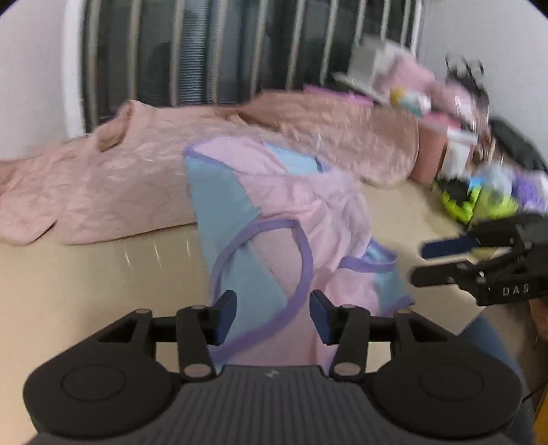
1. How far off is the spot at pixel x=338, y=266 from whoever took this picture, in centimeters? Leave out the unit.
27.9
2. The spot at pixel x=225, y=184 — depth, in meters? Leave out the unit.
0.387
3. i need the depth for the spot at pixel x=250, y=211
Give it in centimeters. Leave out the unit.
33.4
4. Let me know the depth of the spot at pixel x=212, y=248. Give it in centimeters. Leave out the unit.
28.1
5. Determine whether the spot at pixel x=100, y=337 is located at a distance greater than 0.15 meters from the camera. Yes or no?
no
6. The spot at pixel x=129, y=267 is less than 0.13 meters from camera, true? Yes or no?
no
